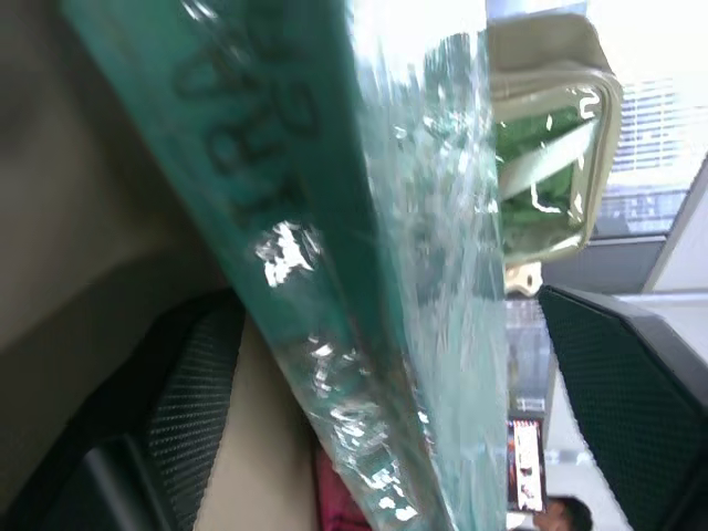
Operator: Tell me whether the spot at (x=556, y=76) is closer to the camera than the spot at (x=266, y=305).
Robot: nope
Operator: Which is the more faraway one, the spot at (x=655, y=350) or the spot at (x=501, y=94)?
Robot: spot at (x=501, y=94)
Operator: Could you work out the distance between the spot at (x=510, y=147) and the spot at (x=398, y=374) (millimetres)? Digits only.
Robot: 295
